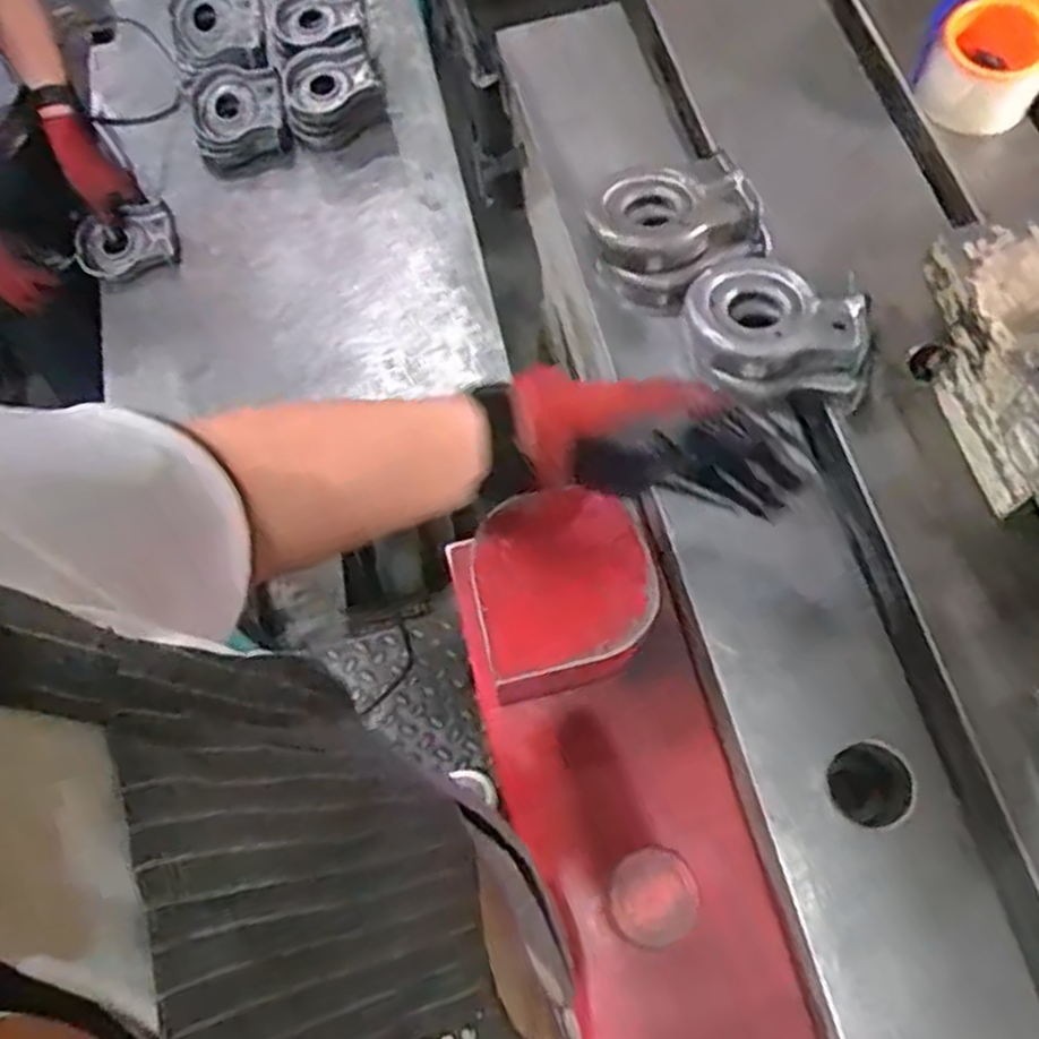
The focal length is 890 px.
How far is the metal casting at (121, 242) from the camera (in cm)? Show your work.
Edge pixels: (76, 260), (176, 228)
Actual size: about 13.9 cm
Apparent size = sqrt((176 - 76)^2 + (260 - 228)^2) = 105 px
Distance from the camera = focal length * actual size / apparent size = 890 * 13.9 / 105 = 117.8 cm
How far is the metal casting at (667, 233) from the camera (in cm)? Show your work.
Edge pixels: (601, 272), (746, 178)
Actual size: about 13.6 cm
Apparent size = sqrt((746 - 601)^2 + (272 - 178)^2) = 173 px
Distance from the camera = focal length * actual size / apparent size = 890 * 13.6 / 173 = 70.0 cm
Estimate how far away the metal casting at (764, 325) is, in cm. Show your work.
Edge pixels: (682, 334), (871, 334)
Actual size: about 14.0 cm
Apparent size = 871 - 682 = 189 px
Distance from the camera = focal length * actual size / apparent size = 890 * 14.0 / 189 = 65.9 cm
